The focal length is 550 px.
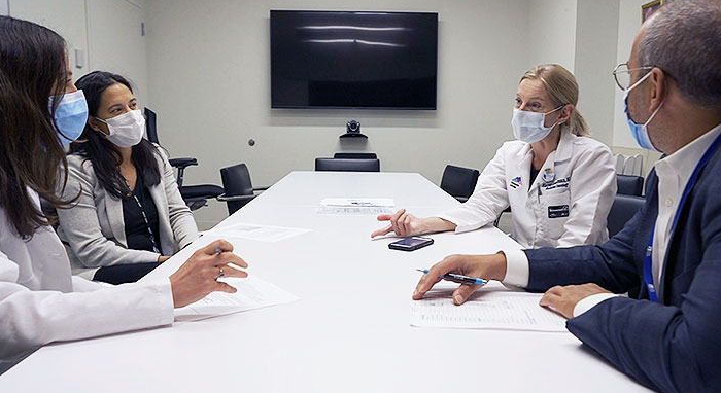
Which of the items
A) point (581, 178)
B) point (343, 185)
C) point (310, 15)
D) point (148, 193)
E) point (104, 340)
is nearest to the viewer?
point (104, 340)

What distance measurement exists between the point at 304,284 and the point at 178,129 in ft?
15.6

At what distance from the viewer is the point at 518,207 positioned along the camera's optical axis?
2161mm

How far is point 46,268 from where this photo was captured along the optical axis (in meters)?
1.31

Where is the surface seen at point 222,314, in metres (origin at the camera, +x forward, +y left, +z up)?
(1.11, 0.28, -0.24)

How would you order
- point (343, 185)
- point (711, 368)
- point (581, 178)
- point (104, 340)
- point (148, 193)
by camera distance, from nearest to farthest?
point (711, 368)
point (104, 340)
point (581, 178)
point (148, 193)
point (343, 185)

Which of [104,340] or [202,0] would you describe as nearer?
[104,340]

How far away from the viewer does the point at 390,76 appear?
561 centimetres

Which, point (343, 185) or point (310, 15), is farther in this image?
point (310, 15)

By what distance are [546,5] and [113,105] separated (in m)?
4.22

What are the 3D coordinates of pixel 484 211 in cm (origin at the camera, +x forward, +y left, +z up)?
(211, -48, -6)

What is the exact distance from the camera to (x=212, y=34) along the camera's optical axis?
5551 mm

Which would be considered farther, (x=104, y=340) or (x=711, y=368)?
(x=104, y=340)

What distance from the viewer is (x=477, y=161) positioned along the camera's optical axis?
5.80 meters

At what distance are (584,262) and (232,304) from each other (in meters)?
0.80

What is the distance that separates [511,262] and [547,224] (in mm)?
842

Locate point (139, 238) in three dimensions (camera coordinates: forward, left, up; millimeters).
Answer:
(2325, 932, -176)

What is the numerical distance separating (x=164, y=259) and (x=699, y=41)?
1.85 metres

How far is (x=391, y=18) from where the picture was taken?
217 inches

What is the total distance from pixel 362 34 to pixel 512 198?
148 inches

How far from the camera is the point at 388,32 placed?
218 inches

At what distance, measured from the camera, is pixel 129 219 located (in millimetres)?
2276

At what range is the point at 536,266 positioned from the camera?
1.26m
